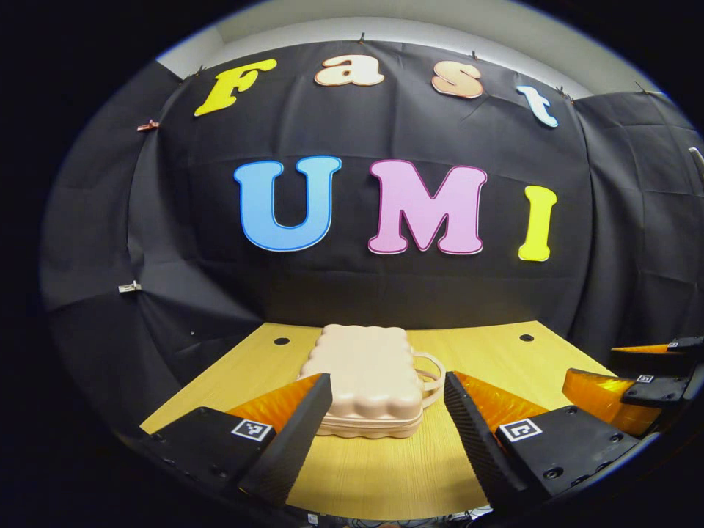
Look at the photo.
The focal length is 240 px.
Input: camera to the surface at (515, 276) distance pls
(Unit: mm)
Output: 687
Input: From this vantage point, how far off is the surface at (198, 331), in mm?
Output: 757
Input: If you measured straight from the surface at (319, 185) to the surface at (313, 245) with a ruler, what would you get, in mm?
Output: 203
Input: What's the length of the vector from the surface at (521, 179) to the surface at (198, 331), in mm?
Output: 1344
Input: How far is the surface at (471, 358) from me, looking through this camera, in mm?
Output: 574
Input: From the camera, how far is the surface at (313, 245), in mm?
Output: 711
